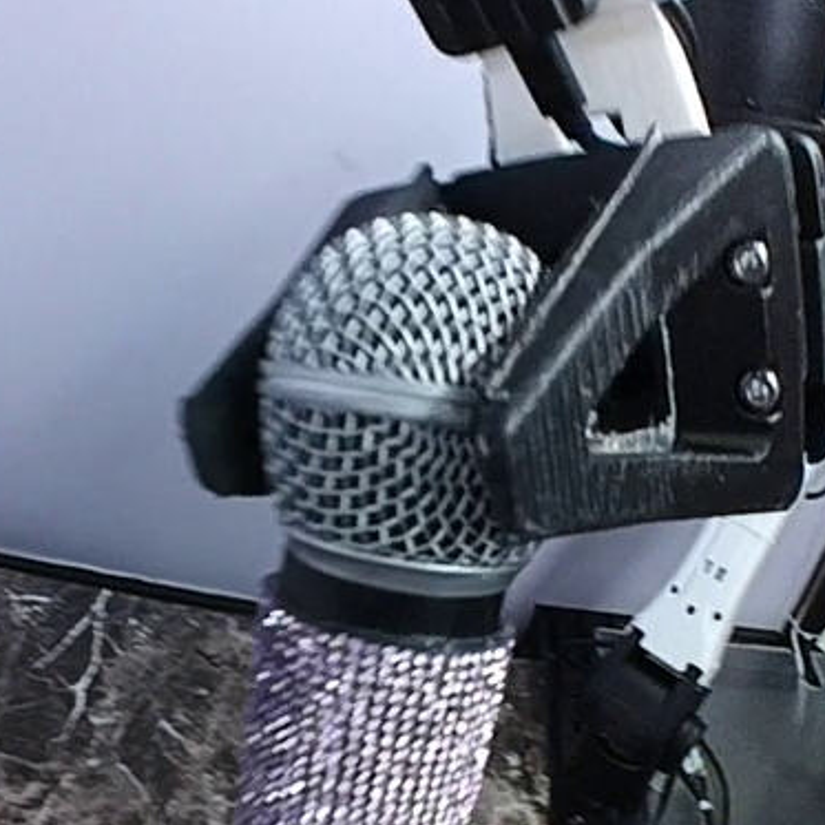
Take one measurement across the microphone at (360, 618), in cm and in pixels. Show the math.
True span ≈ 3.7 cm
Edge pixels: (259, 611), (506, 629)
Span in the image = √((506 − 259)² + (629 − 611)²) = 248 px
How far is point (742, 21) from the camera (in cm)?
14.9
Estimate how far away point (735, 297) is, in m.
0.104
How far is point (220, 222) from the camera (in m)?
0.581
